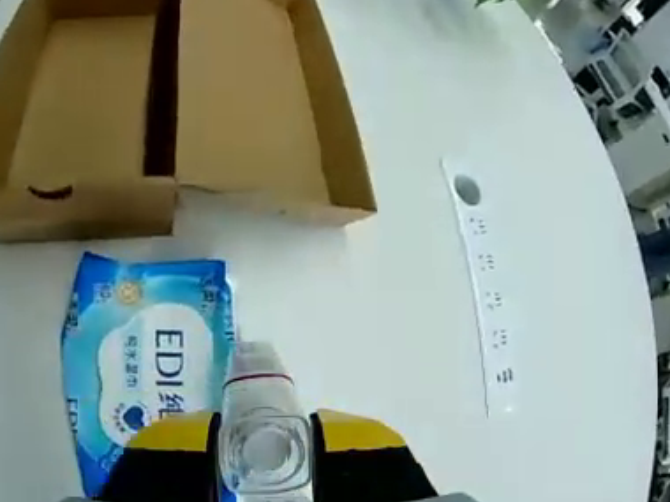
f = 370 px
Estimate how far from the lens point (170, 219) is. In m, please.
Seen from the camera, point (170, 219) lies at a depth of 0.233 m.
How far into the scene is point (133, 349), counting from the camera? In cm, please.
Point (133, 349) has a depth from the camera of 19.9 cm.
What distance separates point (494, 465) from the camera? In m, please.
The camera is separated from point (494, 465) by 0.321 m.
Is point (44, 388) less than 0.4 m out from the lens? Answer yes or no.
yes
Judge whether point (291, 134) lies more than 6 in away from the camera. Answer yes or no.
yes
